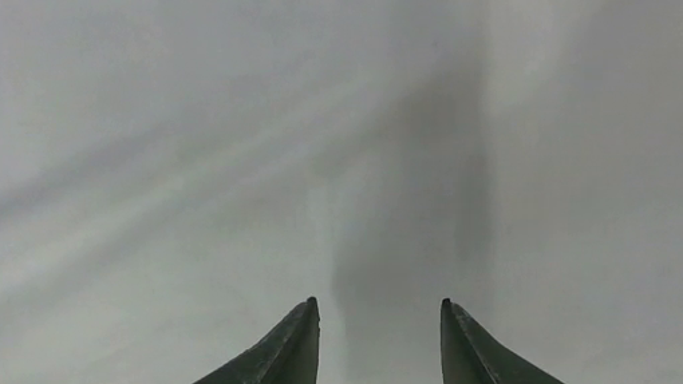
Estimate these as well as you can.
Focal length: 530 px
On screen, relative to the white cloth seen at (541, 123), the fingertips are lower.
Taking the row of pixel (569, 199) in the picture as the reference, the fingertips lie below it.
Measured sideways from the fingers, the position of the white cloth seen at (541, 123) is 5 cm to the right.
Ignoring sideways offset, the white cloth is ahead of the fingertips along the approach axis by 5 cm.
